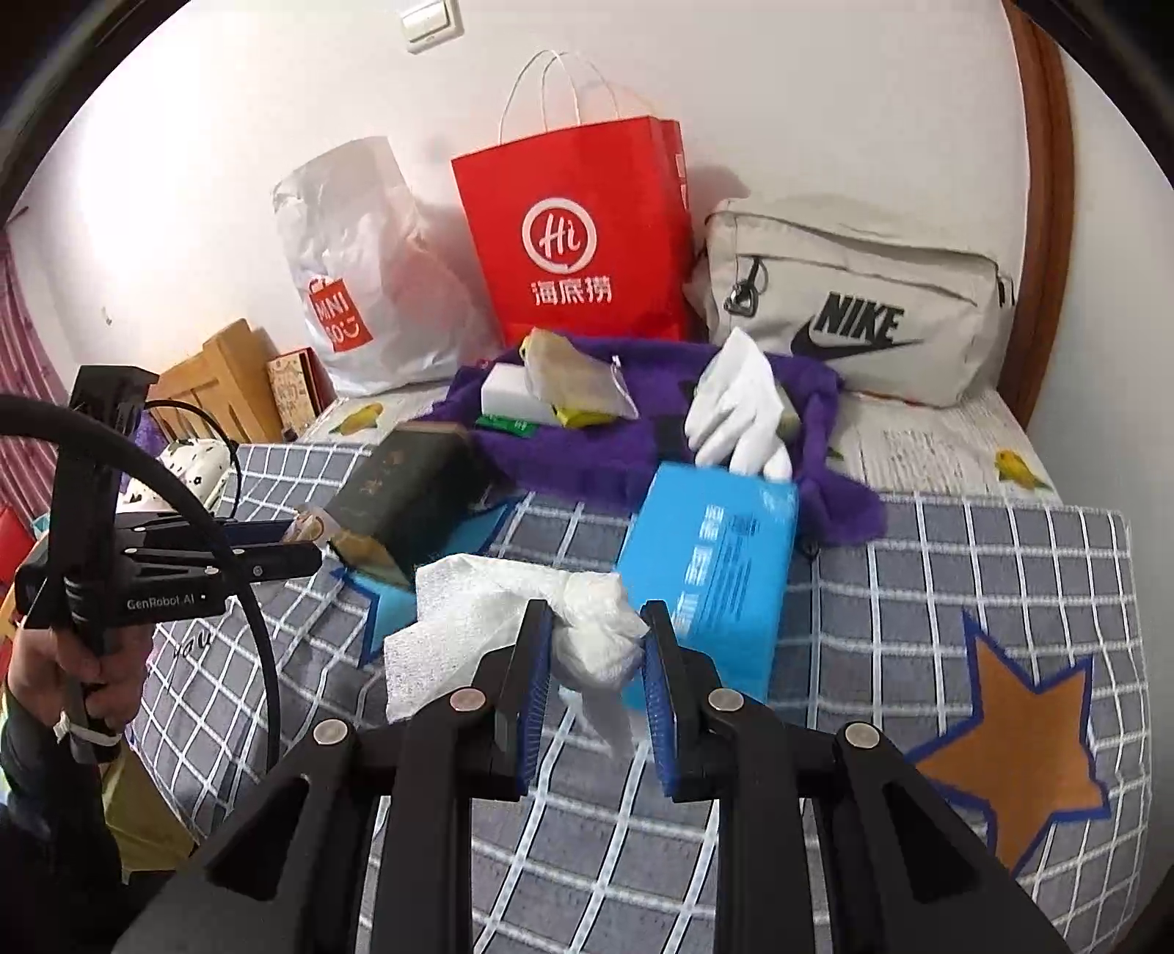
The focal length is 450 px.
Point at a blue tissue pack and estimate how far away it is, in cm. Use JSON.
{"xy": [711, 541], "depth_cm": 22.4}
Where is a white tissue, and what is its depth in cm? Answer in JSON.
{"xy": [470, 601], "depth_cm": 12.9}
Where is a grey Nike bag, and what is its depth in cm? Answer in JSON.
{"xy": [845, 282], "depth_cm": 35.0}
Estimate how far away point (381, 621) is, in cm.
29.2
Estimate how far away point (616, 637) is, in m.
0.111
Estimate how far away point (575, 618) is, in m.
0.116
